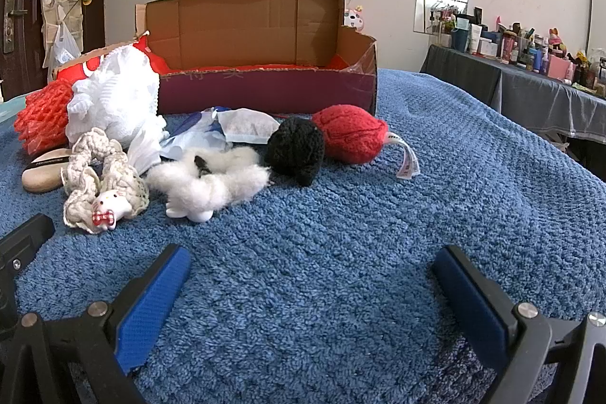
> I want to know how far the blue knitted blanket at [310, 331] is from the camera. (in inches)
about 3.1 inches
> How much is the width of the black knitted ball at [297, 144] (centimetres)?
about 3.0 centimetres
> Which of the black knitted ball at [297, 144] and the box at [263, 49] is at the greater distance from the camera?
the box
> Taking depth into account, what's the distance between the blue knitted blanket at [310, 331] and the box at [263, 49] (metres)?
about 0.461 metres
